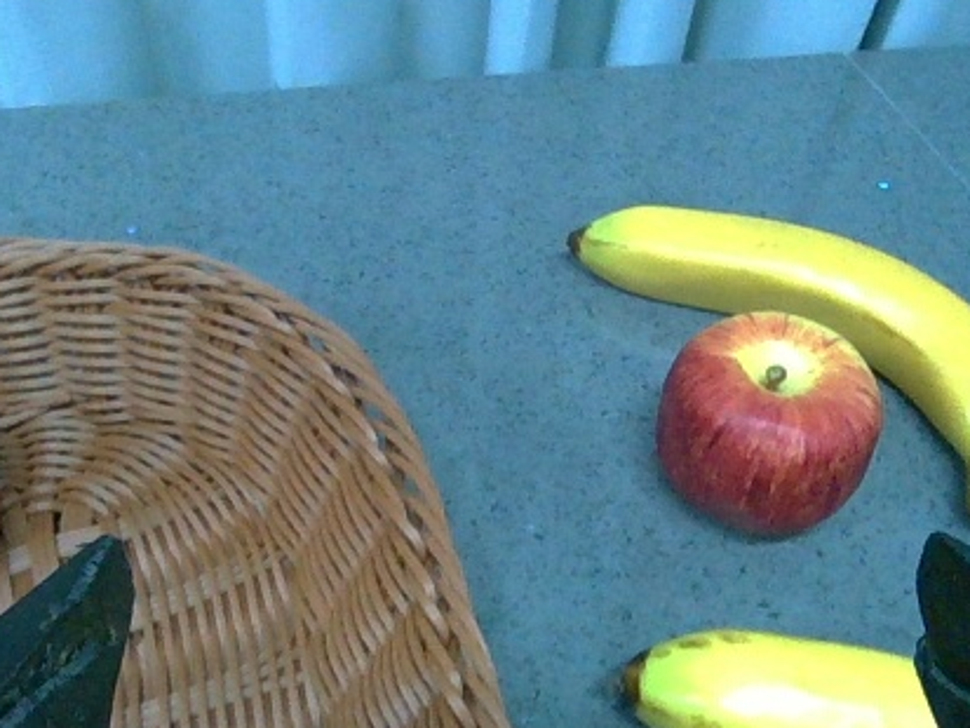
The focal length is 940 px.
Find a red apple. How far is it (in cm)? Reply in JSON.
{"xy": [769, 412], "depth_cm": 27.9}
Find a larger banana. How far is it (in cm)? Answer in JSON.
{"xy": [708, 259], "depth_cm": 37.5}
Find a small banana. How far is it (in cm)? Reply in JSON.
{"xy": [802, 710], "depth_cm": 24.5}
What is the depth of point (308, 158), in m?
0.459
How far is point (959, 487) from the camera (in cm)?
33.8
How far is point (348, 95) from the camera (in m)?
0.500
